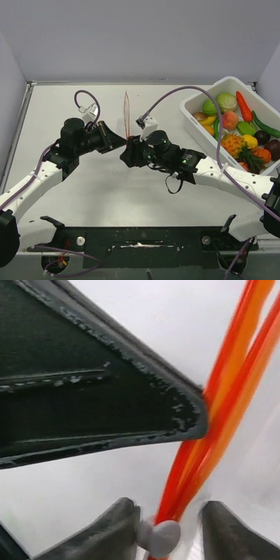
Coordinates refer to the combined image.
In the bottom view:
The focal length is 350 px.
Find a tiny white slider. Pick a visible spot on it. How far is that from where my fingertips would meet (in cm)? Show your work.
Where the fingertips would meet: at (169, 506), depth ≈ 14.9 cm
Tiny white slider: at (158, 536), depth ≈ 12.9 cm
Ahead = object depth - fingertip depth = 12.9 - 14.9 = -2.0 cm
Right of the fingertips ≈ -0.4 cm
Down from the fingertips ≈ 0.9 cm
Straight-line distance = sqrt(ahead^2 + right^2 + down^2) = sqrt((-2.0)^2 + (-0.4)^2 + 0.9^2) = 2.2 cm
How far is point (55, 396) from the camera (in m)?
0.115
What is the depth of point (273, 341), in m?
0.122
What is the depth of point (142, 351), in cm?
11.7
